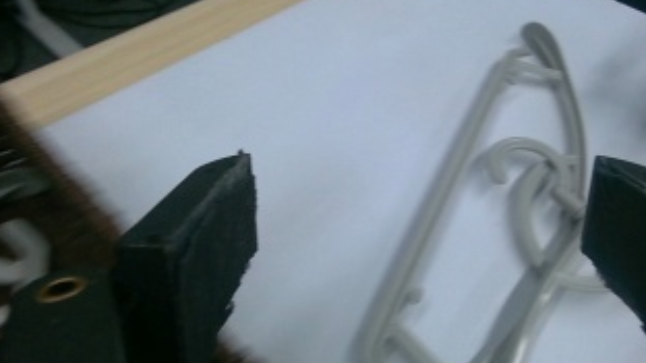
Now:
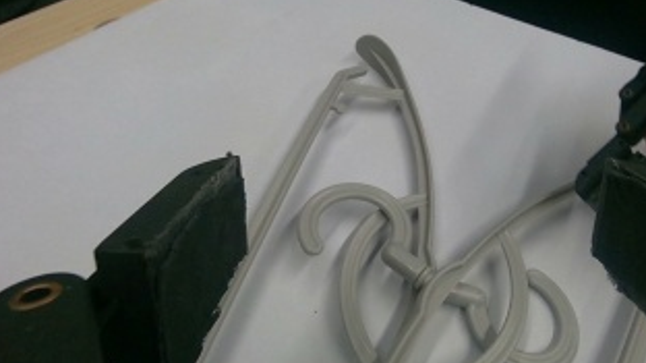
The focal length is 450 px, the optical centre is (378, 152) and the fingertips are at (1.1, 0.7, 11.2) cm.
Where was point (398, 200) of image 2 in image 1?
[560, 156]
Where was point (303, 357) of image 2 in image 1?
[490, 251]
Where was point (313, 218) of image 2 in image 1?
[497, 158]
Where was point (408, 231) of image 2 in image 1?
[569, 178]
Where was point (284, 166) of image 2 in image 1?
[473, 117]
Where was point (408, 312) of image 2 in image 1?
[569, 234]
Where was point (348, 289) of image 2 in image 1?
[523, 211]
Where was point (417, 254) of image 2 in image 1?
[575, 196]
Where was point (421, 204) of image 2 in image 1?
[576, 162]
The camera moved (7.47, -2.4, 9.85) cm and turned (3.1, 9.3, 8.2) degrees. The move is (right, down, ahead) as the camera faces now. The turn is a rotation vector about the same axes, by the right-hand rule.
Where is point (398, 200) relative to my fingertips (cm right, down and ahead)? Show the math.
Same point in image 1: (560, 156)
Lens distortion: small
With the camera's turn undone = (560, 156) rotated by (-3.1, -9.3, -8.2) degrees = (480, 160)
Shift in x = 480 - 398 = 82 px
Pixels from centre = 480 - 378 = 102 px
Depth = (focal length * move right - pixels from centre * move ahead) / shift = (450 * 7.47 - 102 * 9.85) / 82 = (3361.5 - 1004.7) / 82 = 2356.8 / 82 = 28.7 cm
Right of the camera = (x - centre x) * depth / focal length = (398 - 378) * 28.7 / 450 = 1.3 cm
Down from the camera = (y - centre y) * depth / focal length = (200 - 152) * 28.7 / 450 = 3.1 cm
Offset = (right, down, depth) - fingertips = (1.3, 3.1, 28.7) - (1.1, 0.7, 11.2) = (0.2, 2.4, 17.5) cm
Is that point where the fingertips would close? no
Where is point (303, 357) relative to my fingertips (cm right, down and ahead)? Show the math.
Same point in image 1: (490, 251)
Lens distortion: small
With the camera's turn undone = (490, 251) rotated by (-3.1, -9.3, -8.2) degrees = (430, 262)
Shift in x = 430 - 303 = 127 px
Pixels from centre = 430 - 378 = 52 px
Depth = (focal length * move right - pixels from centre * move ahead) / shift = (450 * 7.47 - 52 * 9.85) / 127 = (3361.5 - 512.2) / 127 = 2849.3 / 127 = 22.4 cm
Right of the camera = (x - centre x) * depth / focal length = (303 - 378) * 22.4 / 450 = -3.7 cm
Down from the camera = (y - centre y) * depth / focal length = (357 - 152) * 22.4 / 450 = 10.2 cm
Offset = (right, down, depth) - fingertips = (-3.7, 10.2, 22.4) - (1.1, 0.7, 11.2) = (-4.8, 9.5, 11.2) cm
Is that point where the fingertips would close? no
